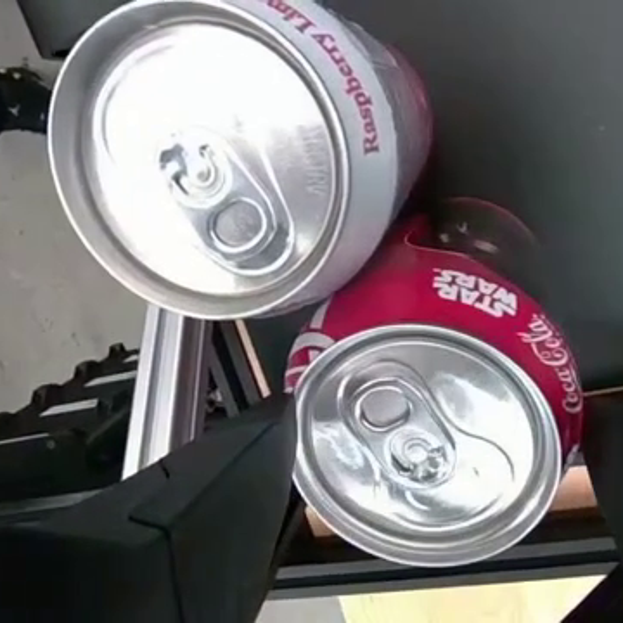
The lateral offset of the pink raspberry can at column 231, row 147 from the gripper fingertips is 3.9 cm left.
